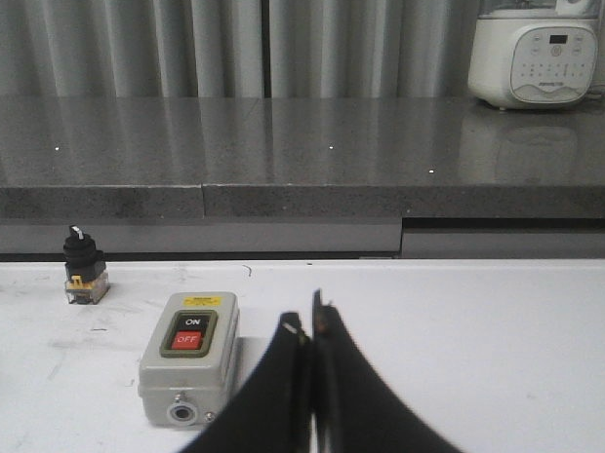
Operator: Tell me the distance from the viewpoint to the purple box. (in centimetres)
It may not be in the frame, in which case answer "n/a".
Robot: n/a
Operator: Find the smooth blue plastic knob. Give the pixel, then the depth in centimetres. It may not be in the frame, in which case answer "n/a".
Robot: n/a
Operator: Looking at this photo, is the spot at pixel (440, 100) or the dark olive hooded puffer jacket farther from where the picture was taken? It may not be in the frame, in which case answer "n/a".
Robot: n/a
